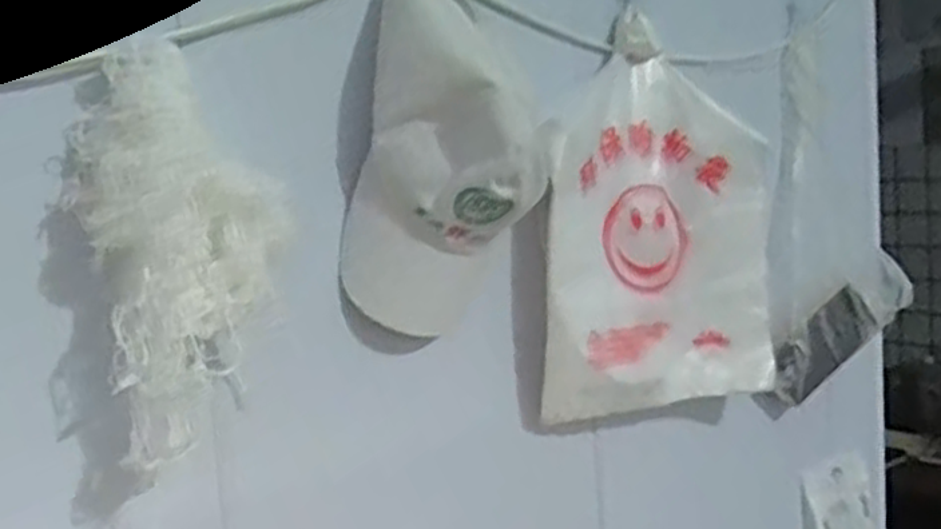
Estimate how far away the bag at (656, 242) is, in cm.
100.7
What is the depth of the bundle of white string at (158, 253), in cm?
67.4
